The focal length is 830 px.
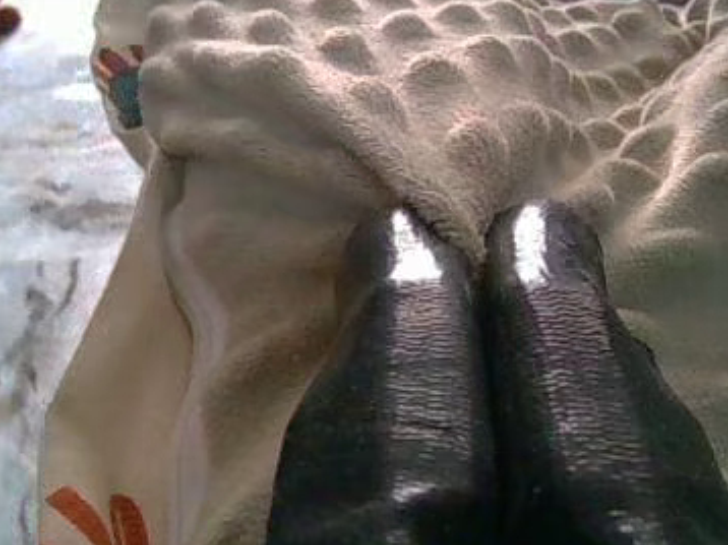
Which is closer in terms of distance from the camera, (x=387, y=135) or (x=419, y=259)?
(x=419, y=259)

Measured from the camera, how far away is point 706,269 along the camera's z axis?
10.6 centimetres

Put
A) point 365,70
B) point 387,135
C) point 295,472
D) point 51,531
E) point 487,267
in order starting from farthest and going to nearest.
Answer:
point 51,531, point 365,70, point 387,135, point 487,267, point 295,472

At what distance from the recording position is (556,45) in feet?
0.531

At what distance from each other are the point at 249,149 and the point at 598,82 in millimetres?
71

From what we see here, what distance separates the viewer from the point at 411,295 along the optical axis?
73 mm

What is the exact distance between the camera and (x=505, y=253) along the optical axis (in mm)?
83

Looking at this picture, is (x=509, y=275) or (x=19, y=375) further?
(x=19, y=375)

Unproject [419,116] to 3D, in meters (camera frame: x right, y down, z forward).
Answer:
(0.008, -0.022, 0.115)

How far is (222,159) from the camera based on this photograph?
0.120 metres

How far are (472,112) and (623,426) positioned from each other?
0.214 feet

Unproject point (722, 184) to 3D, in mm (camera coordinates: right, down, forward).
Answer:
(50, -12, 112)

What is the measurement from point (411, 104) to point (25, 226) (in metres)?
1.212

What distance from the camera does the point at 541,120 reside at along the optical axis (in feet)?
0.387

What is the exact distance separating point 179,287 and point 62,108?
4.630 ft

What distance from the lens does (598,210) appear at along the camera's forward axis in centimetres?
11.4

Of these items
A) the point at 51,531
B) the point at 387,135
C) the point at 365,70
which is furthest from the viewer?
the point at 51,531

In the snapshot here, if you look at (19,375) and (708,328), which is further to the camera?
(19,375)

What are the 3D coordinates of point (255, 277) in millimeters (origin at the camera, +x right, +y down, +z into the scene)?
(-14, 1, 112)

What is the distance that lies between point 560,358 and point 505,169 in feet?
0.147

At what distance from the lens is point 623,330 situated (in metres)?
0.072

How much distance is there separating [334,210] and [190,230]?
0.082 feet

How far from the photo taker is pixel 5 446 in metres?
0.988
